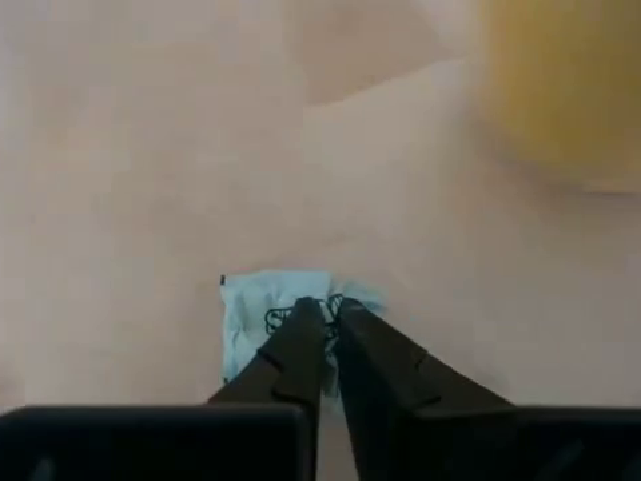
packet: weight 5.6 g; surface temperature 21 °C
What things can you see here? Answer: A small pale packet, a blurry yellow object, a dark gripper, a light tan surface
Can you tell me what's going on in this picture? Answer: A dark gripper is closed over a small pale packet with dark lettering on a light tan surface, with a blurry yellow object at the upper right.
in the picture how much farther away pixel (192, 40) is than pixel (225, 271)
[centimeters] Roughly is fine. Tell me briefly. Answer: The range offset of pixel (192, 40) beyond pixel (225, 271) is 3cm.
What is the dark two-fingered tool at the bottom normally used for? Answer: It is used for grasping and picking up objects.
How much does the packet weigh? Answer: The packet weighs 5.6 g.
